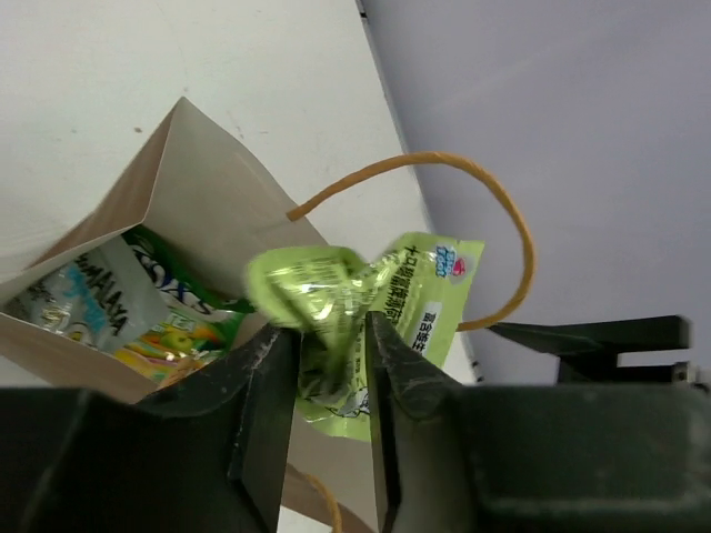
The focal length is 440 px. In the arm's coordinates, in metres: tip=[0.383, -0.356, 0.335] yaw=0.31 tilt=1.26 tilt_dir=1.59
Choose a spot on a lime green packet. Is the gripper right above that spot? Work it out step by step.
Lime green packet: at (319, 291)
Spot straight below the gripper: (331, 319)
Offset right in the picture ≈ -0.012 m
Offset up in the picture ≈ 0.007 m
Picture right, in the arm's axes = (cos(yaw), sin(yaw)) = (cos(0.31), sin(0.31)) = (0.952, 0.305)
Picture up, in the arm's axes = (-sin(yaw), cos(yaw)) = (-0.305, 0.952)
Move = offset right × picture right + offset up × picture up = -0.012 × (0.952, 0.305) + 0.007 × (-0.305, 0.952) = (-0.014, 0.003) m
Goal = tip + move = (0.383, -0.356) + (-0.014, 0.003) = (0.369, -0.353) m
Distance to move = √((-0.014)² + 0.003²) = 0.014 m
Lined up (within 0.02 m)? 0.014 < 0.02, so yes
